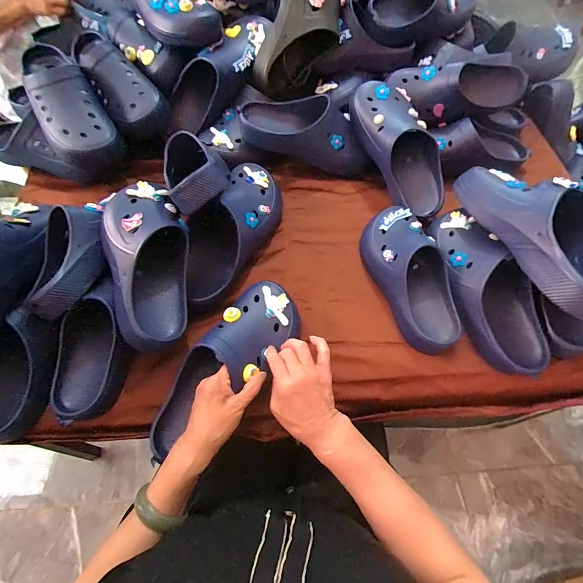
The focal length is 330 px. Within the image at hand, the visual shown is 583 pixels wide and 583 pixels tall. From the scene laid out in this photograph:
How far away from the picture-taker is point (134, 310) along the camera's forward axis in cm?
44.0

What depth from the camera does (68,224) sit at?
484 millimetres

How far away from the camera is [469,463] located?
38.92 inches

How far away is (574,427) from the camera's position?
3.409 feet

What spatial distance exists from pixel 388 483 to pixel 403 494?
0.019m

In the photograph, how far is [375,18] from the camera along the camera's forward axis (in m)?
0.660

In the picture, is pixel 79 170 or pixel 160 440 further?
pixel 79 170

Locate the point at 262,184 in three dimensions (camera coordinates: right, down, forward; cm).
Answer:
(-5.4, -19.8, 61.5)

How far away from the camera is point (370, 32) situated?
678 millimetres

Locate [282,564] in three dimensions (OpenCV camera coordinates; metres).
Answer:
(-0.007, 0.215, 0.260)

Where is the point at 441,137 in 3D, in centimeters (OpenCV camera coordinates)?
(29.7, -30.4, 65.4)

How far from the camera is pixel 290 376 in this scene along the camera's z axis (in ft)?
1.292

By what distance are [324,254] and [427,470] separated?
773 millimetres

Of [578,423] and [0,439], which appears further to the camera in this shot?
[578,423]

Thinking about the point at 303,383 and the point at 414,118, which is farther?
the point at 414,118

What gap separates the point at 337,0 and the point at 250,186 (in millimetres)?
403

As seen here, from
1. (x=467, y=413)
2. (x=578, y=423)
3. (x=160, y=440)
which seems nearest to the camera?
(x=160, y=440)

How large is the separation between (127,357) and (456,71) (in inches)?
30.12

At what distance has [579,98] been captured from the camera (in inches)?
37.82

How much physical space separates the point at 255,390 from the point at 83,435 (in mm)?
264

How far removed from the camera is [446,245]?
562 millimetres

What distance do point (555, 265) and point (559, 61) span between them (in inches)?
27.65

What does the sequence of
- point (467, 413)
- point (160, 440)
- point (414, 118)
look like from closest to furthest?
point (160, 440) < point (467, 413) < point (414, 118)
